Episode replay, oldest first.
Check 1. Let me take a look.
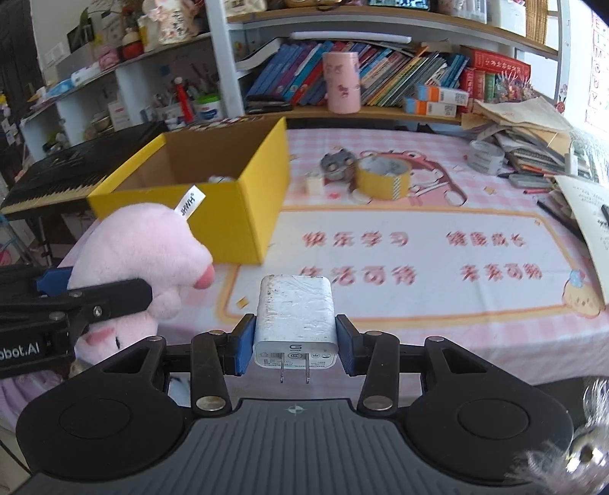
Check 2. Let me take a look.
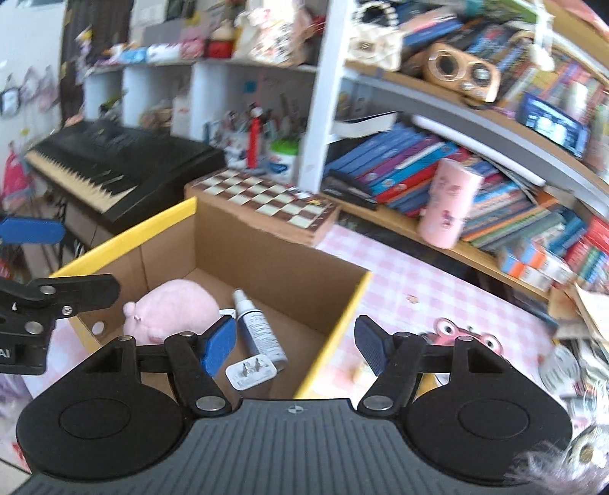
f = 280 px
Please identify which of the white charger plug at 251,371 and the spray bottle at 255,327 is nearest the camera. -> white charger plug
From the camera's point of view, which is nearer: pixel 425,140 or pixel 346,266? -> pixel 346,266
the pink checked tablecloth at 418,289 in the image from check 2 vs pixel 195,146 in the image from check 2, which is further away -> pixel 195,146 in the image from check 2
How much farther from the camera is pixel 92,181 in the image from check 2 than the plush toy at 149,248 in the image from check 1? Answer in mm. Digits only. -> 419
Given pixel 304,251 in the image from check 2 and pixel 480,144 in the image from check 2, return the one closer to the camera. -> pixel 304,251 in the image from check 2
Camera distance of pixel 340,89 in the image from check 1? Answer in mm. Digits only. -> 605
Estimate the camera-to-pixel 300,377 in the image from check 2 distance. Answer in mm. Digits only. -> 292
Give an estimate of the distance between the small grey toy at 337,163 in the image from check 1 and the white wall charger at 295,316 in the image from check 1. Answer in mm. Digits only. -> 360
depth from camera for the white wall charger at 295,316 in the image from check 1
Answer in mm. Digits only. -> 131
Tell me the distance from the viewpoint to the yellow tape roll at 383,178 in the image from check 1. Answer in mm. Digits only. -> 396
